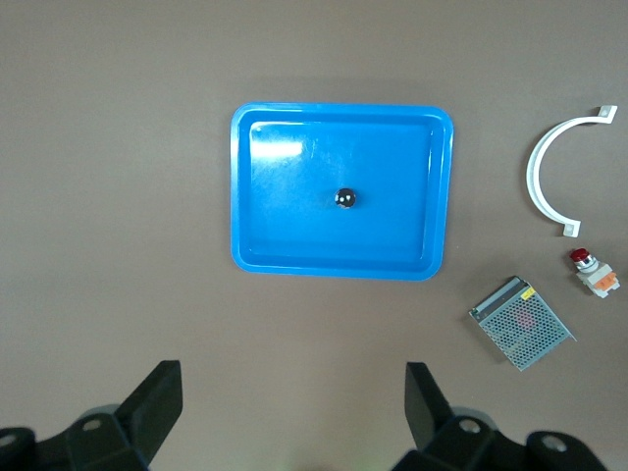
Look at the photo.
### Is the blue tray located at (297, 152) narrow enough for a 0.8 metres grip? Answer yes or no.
Yes.

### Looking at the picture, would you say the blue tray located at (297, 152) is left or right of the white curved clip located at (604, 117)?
Left.

